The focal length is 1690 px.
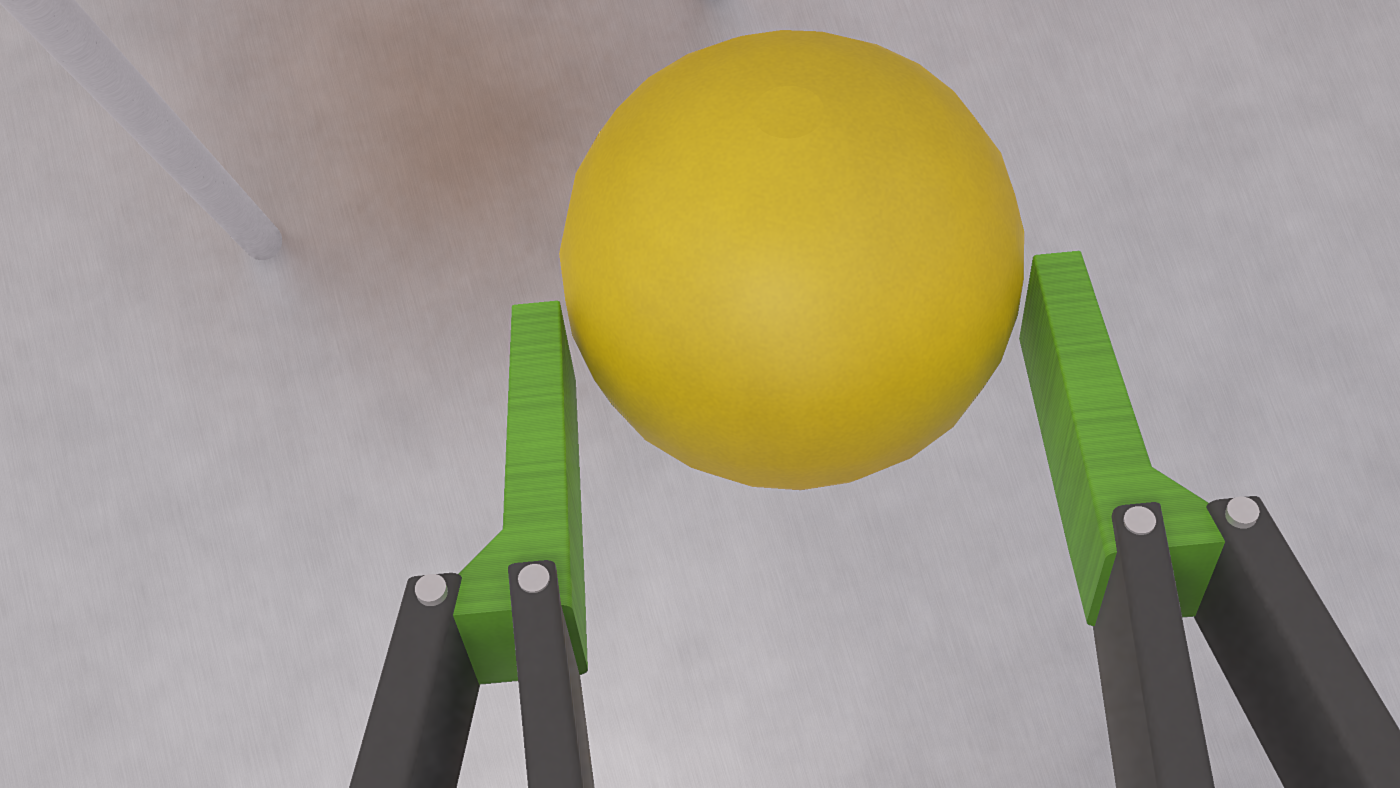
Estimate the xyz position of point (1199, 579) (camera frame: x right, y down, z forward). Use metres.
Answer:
(0.075, 0.028, 0.255)

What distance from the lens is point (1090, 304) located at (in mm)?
271

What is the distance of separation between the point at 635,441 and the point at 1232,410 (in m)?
0.41

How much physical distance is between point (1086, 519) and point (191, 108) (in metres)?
1.10

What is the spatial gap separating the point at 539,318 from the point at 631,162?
31mm

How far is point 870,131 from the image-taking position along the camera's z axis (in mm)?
258

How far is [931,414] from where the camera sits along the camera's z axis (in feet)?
0.88

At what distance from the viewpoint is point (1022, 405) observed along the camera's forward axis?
1.18 meters

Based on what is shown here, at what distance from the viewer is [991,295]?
26.5 centimetres

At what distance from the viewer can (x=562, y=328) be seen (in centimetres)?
27.8

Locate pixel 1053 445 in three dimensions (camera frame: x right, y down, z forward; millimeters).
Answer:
(58, 8, 276)

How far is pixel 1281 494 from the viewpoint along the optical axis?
1161 mm

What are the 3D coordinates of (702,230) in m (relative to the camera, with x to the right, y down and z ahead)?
(0.000, -0.025, 0.254)

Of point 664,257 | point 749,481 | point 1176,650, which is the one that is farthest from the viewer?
point 749,481

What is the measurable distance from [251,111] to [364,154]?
0.09 meters

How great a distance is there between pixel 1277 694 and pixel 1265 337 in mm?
997

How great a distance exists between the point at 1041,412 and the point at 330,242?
995 millimetres

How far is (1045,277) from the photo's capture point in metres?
0.28

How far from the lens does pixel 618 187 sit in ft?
0.87

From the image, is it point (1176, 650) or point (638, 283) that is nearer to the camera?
point (1176, 650)

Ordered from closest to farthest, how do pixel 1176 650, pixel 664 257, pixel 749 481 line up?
1. pixel 1176 650
2. pixel 664 257
3. pixel 749 481

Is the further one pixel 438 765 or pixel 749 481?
pixel 749 481
